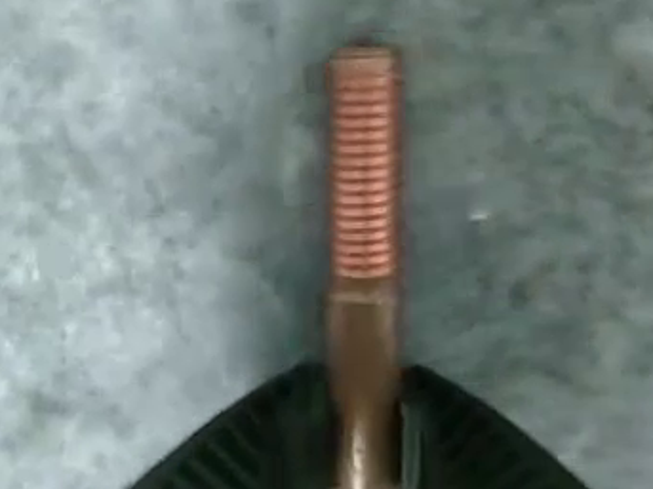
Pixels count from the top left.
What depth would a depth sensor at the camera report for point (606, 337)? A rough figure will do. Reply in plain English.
Close to 12 centimeters.
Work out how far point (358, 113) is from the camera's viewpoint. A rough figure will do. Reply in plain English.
The camera is 10 centimeters from point (358, 113).
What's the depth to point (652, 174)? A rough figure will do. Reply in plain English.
Estimated at 11 centimeters.
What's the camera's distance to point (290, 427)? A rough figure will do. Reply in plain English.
Looks like 11 centimeters.
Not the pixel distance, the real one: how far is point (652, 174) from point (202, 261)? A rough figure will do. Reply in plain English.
roughly 6 centimeters
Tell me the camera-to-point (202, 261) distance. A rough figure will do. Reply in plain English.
Its depth is about 12 centimeters.
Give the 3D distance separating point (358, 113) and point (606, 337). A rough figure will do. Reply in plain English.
I'd say 5 centimeters.
